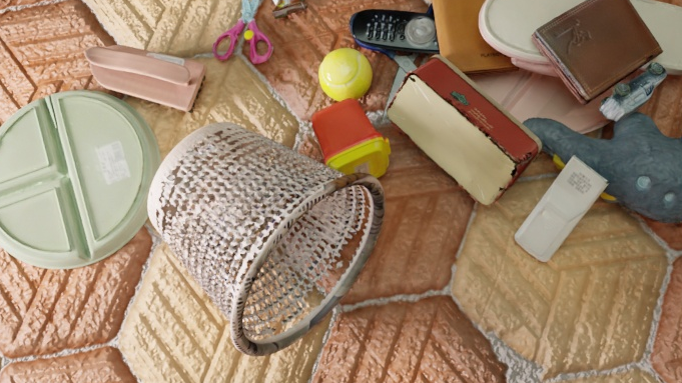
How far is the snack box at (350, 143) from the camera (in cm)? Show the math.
Opposite edges: (316, 138), (387, 138)
True span ≈ 8.3 cm
Span in pixels = 387 − 316 = 71 px
Focal length ≈ 920 px
Depth = focal length × true span / span in pixels = 920 × 8.3 / 71 = 107.5 cm
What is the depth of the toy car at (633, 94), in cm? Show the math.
Opposite edges: (601, 113), (666, 70)
True span ≈ 8.7 cm
Span in pixels = √((666 − 601)² + (113 − 70)²) = 78 px
Depth = focal length × true span / span in pixels = 920 × 8.7 / 78 = 102.6 cm
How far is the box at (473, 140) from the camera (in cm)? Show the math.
Opposite edges: (405, 76), (517, 179)
True span ≈ 17.3 cm
Span in pixels = √((517 − 405)² + (179 − 76)²) = 152 px
Depth = focal length × true span / span in pixels = 920 × 17.3 / 152 = 104.7 cm
